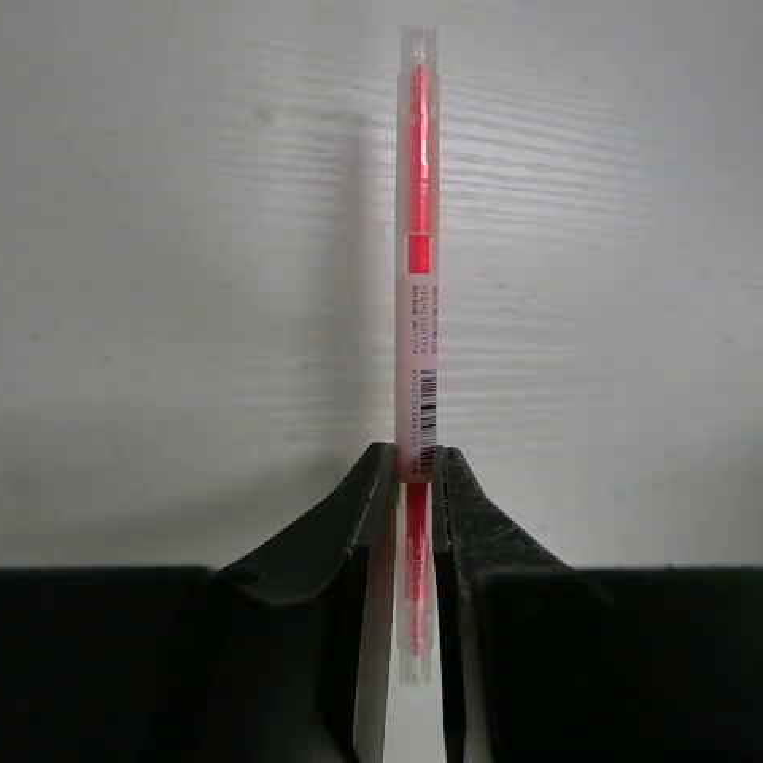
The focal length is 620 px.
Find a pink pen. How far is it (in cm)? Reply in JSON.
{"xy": [415, 334], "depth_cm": 14.0}
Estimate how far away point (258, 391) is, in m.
0.17
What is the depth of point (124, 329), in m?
0.15
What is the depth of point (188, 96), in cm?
15.4
